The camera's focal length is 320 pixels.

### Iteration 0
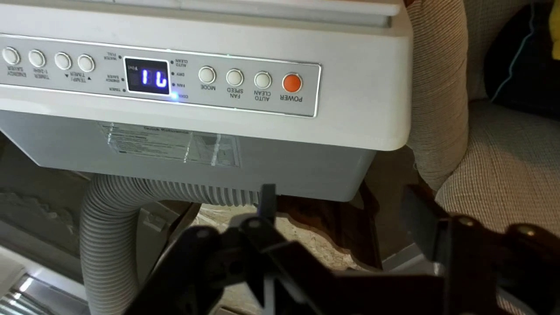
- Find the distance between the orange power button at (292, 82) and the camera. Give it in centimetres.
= 28.7
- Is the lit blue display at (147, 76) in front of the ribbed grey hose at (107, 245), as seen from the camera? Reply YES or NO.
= YES
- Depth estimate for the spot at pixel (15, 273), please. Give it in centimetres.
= 108.1
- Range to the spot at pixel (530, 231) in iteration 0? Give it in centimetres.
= 11.4
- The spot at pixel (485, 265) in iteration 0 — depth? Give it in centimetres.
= 9.0

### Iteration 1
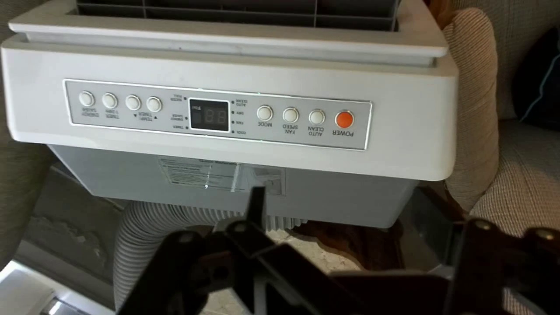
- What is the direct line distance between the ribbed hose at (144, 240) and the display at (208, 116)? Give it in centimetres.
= 55.6
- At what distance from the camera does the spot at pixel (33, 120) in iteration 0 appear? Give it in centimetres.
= 35.7
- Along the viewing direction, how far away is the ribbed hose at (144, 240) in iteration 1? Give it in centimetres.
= 75.9
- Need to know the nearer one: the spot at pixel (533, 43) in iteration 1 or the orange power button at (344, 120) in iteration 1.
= orange power button at (344, 120) in iteration 1
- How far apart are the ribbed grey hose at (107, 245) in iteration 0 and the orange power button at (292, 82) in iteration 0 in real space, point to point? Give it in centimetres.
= 70.4
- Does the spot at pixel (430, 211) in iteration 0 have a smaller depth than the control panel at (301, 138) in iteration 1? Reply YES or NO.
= YES
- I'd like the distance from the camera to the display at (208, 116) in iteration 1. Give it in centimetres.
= 32.3
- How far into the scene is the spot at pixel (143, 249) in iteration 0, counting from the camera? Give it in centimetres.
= 137.1
